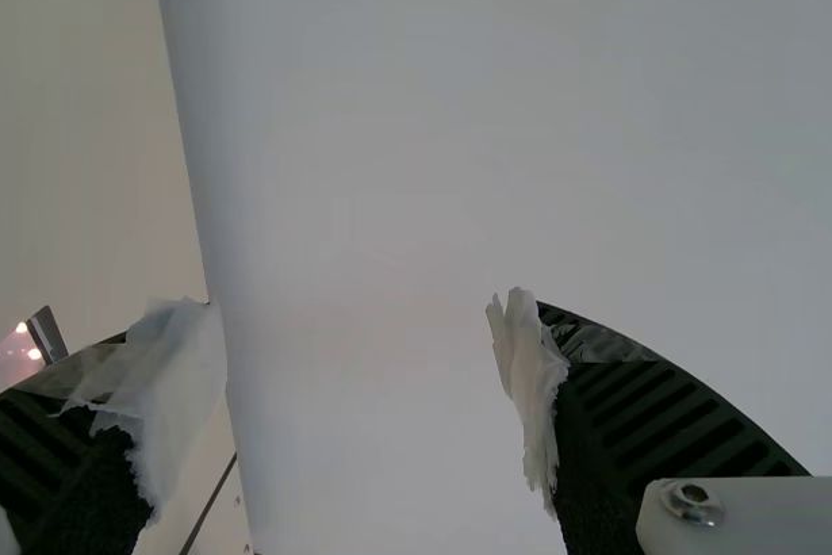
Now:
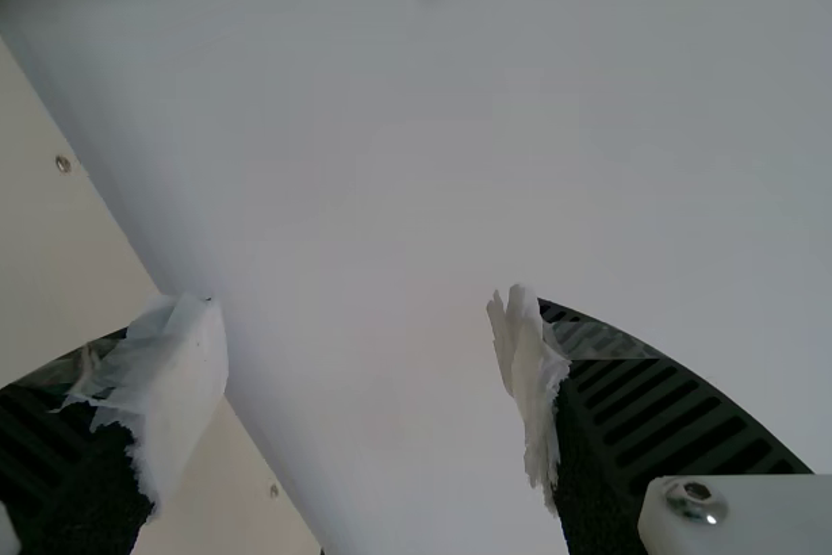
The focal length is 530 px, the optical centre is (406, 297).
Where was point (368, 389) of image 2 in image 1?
[339, 317]
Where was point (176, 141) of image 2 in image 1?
[255, 4]
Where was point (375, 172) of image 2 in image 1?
[436, 114]
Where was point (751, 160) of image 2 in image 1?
[766, 236]
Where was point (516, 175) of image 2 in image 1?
[564, 169]
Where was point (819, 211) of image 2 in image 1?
[798, 301]
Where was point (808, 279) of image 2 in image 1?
[763, 355]
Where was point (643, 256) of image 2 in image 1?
[640, 285]
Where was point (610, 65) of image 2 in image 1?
[690, 103]
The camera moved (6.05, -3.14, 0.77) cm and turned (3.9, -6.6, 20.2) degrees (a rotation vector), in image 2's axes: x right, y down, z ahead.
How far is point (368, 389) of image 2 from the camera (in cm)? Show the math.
Same point in image 1: (339, 317)
Lens distortion: small
Corrected for the turn = (339, 317) rotated by (-3.9, 6.6, -20.2) degrees = (416, 364)
Parallax in x = 416 - 368 = 48 px
Pixels from centre = 416 - 406 = 10 px
Depth = (focal length * move right - pixels from centre * move ahead) / parallax = (530 * 6.05 - 10 * 0.77) / 48 = (3206.5 - 7.7) / 48 = 3198.8 / 48 = 66.6 cm
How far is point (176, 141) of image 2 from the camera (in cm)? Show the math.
Same point in image 1: (255, 4)
Lens distortion: small
Corrected for the turn = (255, 4) rotated by (-3.9, 6.6, -20.2) degrees = (242, 112)
Parallax in x = 242 - 176 = 66 px
Pixels from centre = 242 - 406 = -164 px
Depth = (focal length * move right - pixels from centre * move ahead) / parallax = (530 * 6.05 - (-164) * 0.77) / 66 = (3206.5 - (-126.28)) / 66 = 3332.78 / 66 = 50.5 cm
